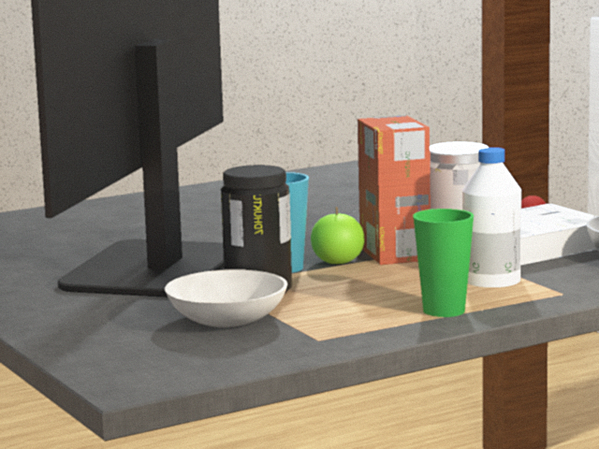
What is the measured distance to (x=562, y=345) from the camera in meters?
4.52

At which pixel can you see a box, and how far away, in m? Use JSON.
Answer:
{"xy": [392, 185], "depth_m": 1.984}

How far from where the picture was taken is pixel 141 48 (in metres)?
1.92

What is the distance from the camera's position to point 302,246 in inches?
78.23

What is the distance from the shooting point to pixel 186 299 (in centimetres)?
174.5

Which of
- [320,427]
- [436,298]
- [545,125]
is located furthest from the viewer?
[320,427]

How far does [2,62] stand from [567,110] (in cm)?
161.4

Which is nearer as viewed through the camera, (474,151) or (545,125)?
(474,151)

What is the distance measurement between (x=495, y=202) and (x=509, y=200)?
0.68 inches

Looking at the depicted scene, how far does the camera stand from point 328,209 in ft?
7.56

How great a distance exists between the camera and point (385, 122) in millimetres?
2019

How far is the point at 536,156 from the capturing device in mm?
3606

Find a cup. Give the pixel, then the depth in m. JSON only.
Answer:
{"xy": [444, 259], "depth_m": 1.766}

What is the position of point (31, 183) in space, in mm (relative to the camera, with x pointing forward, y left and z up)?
(4805, 784, 119)

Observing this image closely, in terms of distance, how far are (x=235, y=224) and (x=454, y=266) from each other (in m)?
0.26

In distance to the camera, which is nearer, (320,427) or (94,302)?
(94,302)

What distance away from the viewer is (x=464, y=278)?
5.852ft

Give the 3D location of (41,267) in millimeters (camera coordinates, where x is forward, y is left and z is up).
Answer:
(2038, 320, -54)

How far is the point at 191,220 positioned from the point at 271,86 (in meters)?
2.40
